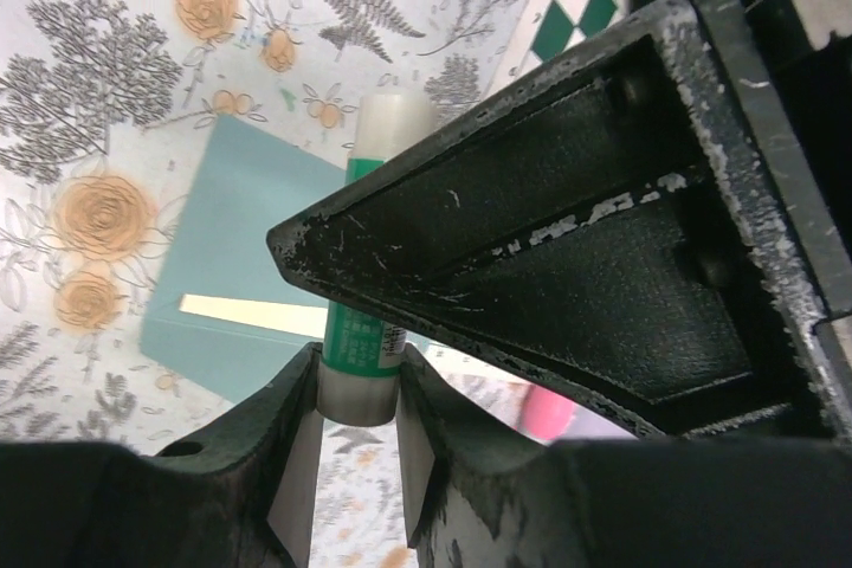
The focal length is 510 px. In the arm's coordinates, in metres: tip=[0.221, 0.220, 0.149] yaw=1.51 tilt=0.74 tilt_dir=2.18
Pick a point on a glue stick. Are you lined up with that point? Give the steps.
Glue stick: at (395, 121)
Where the gripper would land if it went straight down: (192, 224)
Gap right in the image: about -0.002 m
Gap up in the image: about 0.066 m
Image right, in the arm's axes = (cos(yaw), sin(yaw)) = (cos(1.51), sin(1.51)) = (0.061, 0.998)
Image up, in the arm's axes = (-sin(yaw), cos(yaw)) = (-0.998, 0.061)
Move = gap right * image right + gap up * image up = -0.002 * (0.061, 0.998) + 0.066 * (-0.998, 0.061) = (-0.066, 0.002) m
Goal = tip + move = (0.221, 0.220) + (-0.066, 0.002) = (0.155, 0.222) m
Length of the move = sqrt((-0.066)^2 + 0.002^2) = 0.066 m
Lined up (within 0.02 m)? 0.066 >= 0.02, so no
